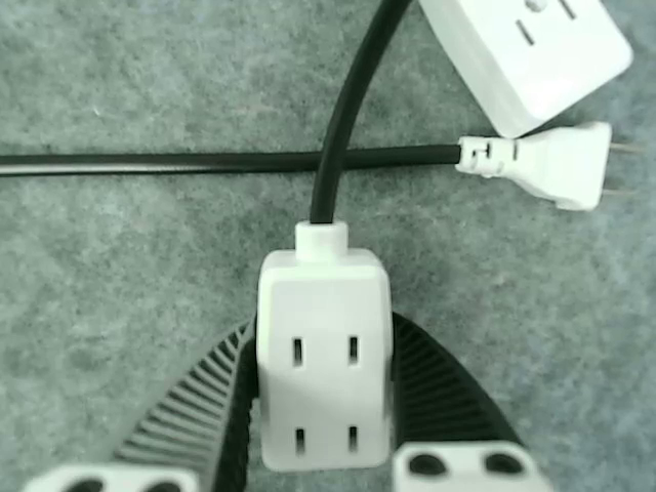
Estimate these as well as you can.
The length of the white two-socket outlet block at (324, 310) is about 0.056 m.
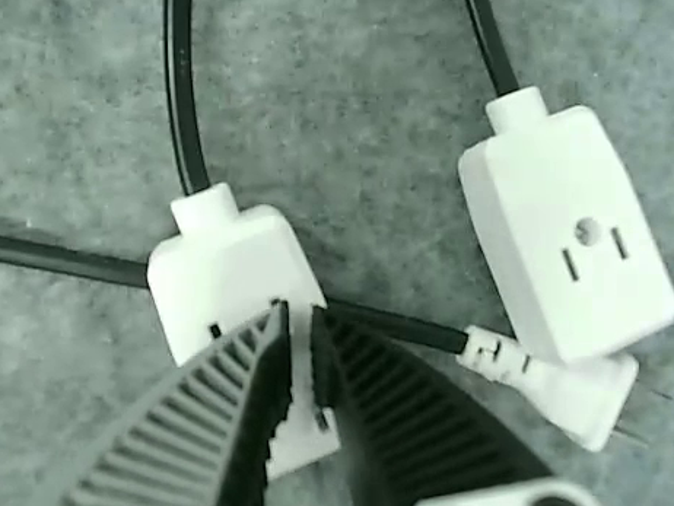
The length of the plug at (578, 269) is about 0.057 m.
